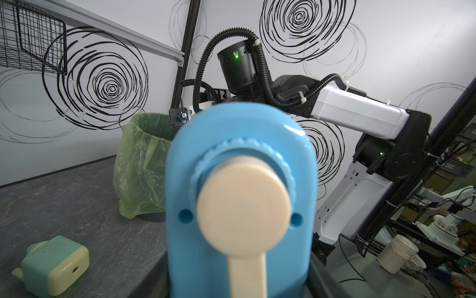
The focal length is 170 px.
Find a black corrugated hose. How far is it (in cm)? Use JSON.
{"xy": [288, 106], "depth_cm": 27.2}
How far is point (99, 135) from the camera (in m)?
0.61
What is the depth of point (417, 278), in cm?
64.3
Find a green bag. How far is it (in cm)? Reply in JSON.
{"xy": [134, 180], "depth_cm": 35.5}
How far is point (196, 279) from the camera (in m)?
0.06
